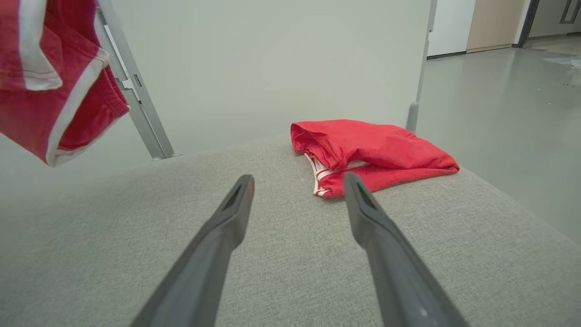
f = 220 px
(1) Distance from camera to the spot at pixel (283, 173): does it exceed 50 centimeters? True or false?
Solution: false
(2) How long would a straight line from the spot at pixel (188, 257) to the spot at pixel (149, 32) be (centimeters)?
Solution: 74.0 centimeters
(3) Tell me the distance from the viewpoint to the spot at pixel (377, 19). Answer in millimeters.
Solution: 722 millimeters
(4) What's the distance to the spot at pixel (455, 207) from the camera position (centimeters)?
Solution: 25.7 centimeters
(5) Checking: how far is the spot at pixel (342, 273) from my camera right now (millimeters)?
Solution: 204 millimeters
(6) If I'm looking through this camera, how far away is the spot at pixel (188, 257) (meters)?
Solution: 0.064 meters
